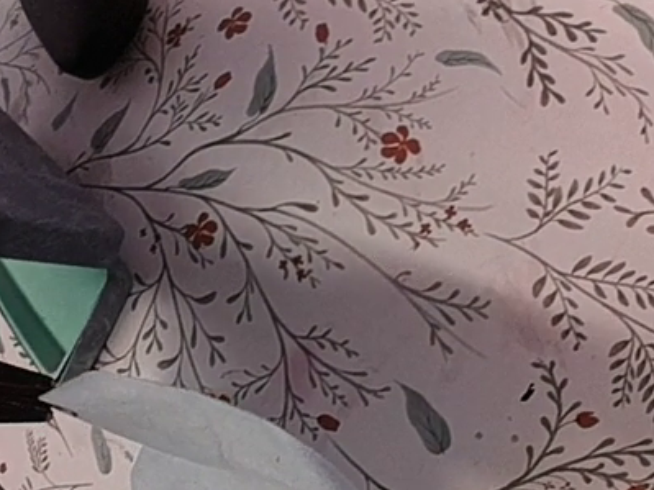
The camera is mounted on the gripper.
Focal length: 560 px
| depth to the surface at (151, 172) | 0.245 meters |
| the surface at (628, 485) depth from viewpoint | 0.141 meters |
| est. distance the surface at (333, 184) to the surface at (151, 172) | 0.093 meters |
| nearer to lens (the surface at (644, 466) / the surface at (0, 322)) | The surface at (644, 466) |
